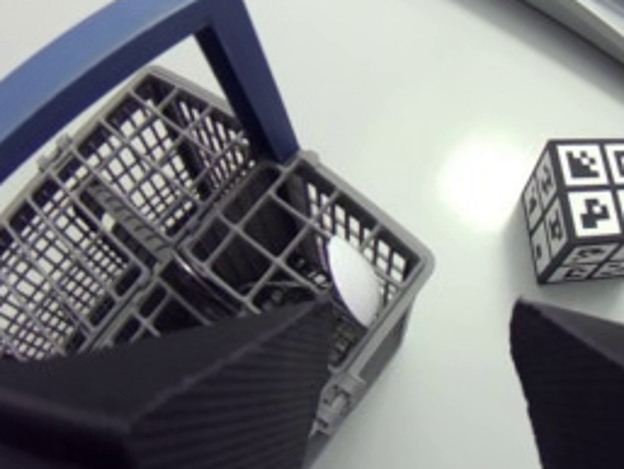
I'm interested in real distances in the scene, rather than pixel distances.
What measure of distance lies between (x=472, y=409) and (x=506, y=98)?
205 mm

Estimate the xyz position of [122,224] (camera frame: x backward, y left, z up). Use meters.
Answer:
(-0.199, 0.071, 0.002)

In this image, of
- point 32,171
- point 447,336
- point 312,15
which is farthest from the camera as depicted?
point 312,15

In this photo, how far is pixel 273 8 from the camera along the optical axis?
0.397 meters

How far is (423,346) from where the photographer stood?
0.941ft

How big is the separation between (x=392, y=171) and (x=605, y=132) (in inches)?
5.92

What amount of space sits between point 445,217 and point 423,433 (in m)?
0.125

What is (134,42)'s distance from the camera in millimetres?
111

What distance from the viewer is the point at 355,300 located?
150 mm

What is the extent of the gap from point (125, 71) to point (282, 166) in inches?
3.54

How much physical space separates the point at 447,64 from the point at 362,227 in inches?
8.38

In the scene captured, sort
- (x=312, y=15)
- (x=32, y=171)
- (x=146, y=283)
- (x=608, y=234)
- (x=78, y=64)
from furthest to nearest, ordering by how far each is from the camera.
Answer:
1. (x=312, y=15)
2. (x=32, y=171)
3. (x=608, y=234)
4. (x=146, y=283)
5. (x=78, y=64)

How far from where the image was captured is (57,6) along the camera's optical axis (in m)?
0.426

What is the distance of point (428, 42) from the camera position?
0.370 meters

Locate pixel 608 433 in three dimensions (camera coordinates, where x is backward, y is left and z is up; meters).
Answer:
(-0.060, -0.036, -0.027)

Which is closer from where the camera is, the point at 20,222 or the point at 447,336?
the point at 20,222

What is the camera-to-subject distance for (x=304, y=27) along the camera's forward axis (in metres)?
0.385

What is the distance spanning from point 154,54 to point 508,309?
239 millimetres

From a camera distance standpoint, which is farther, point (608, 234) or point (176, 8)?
point (608, 234)

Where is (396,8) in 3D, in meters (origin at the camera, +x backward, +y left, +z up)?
(-0.386, -0.060, 0.170)

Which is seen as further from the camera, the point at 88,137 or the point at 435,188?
the point at 435,188

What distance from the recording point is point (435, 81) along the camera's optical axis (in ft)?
1.166

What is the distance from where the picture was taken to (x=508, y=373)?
27.5 cm
